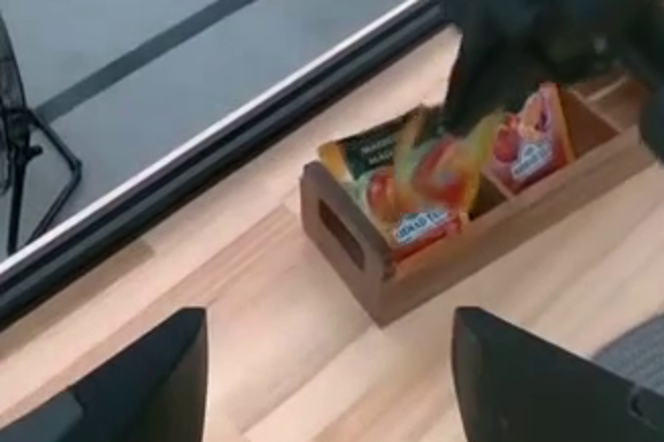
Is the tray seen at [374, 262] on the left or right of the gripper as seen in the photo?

Right

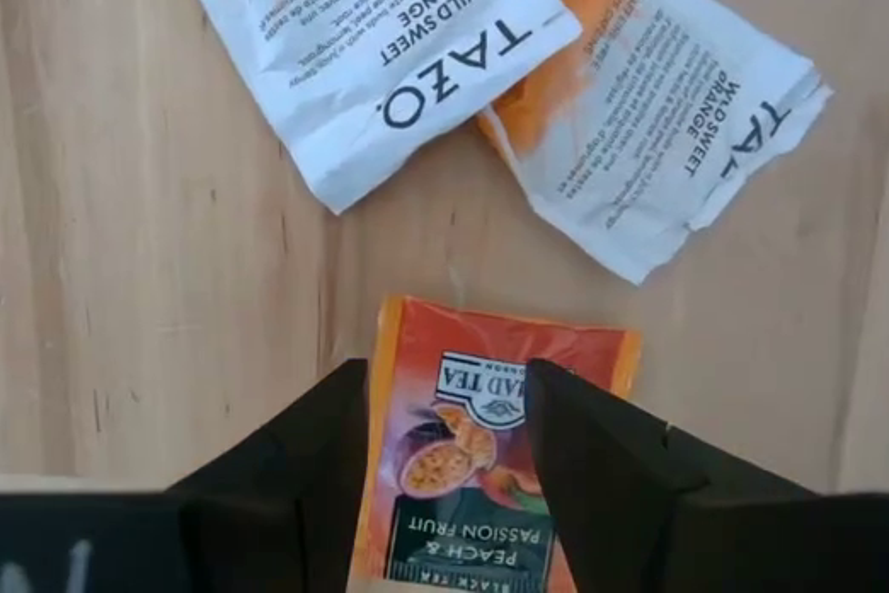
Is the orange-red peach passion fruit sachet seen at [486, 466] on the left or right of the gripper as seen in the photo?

Right

